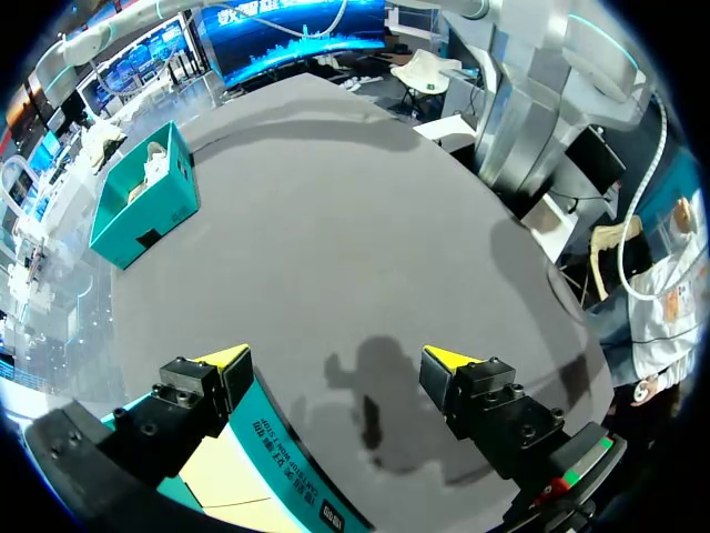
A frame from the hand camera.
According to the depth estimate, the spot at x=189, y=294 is 390 millimeters from the camera.
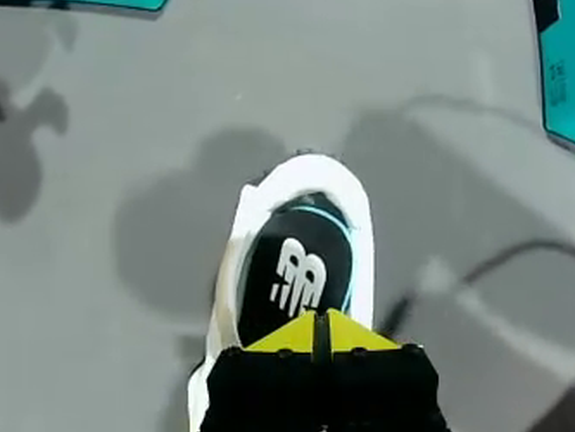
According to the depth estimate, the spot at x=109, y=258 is 264 millimeters from the camera.
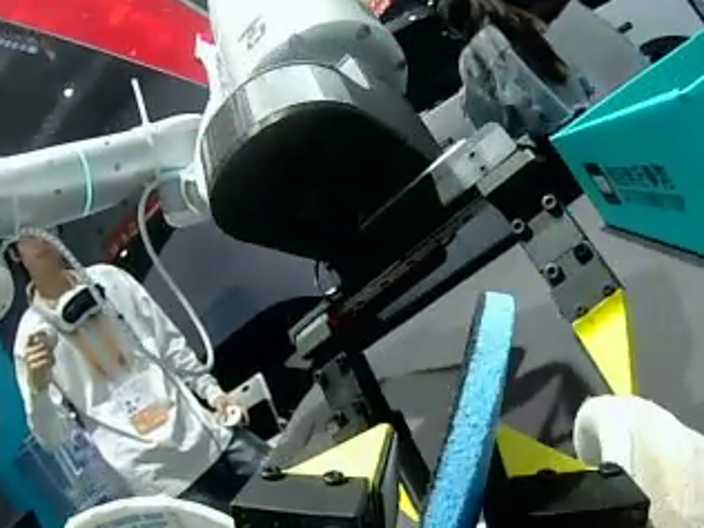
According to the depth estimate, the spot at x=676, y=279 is 320 millimeters from the camera.
